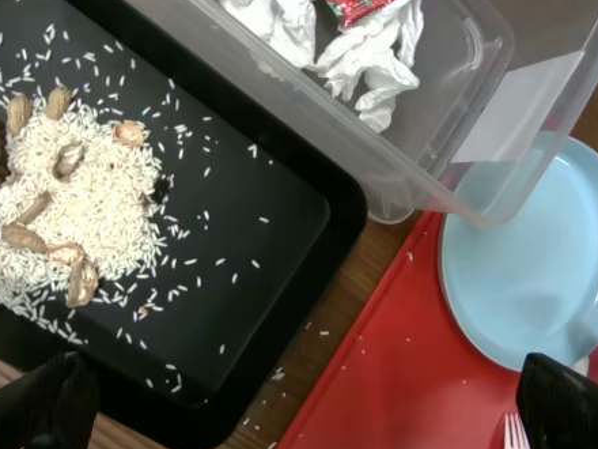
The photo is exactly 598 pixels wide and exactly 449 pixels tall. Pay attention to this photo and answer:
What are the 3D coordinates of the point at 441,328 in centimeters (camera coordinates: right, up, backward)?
(10.7, -7.8, -33.1)

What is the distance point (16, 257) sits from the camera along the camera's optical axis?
0.838 feet

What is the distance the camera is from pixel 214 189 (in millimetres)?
285

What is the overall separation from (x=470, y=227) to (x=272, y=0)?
21.2 cm

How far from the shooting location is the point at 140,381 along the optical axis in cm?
27.6

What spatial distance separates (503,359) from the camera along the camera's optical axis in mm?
334

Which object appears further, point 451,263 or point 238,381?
point 451,263

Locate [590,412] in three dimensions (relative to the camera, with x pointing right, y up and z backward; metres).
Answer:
(0.047, -0.031, -0.070)

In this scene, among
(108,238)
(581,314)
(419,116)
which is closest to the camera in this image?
(108,238)

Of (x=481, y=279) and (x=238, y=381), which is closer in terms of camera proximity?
(x=238, y=381)

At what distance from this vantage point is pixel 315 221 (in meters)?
0.304

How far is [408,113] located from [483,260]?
12.6 centimetres

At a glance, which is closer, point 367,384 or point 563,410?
point 563,410

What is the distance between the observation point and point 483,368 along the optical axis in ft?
1.119

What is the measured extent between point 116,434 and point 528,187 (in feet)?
0.920

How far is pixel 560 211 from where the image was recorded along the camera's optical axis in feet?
1.168

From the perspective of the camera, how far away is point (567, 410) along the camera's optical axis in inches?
3.02

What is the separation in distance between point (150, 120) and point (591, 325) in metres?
0.372

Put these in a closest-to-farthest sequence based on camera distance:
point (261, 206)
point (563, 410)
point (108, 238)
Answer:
1. point (563, 410)
2. point (108, 238)
3. point (261, 206)

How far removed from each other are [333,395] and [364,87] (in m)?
0.212

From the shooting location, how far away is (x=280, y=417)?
0.302 m

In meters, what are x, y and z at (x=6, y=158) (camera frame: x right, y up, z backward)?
(-0.165, 0.037, -0.250)

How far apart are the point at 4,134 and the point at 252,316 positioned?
0.181 metres
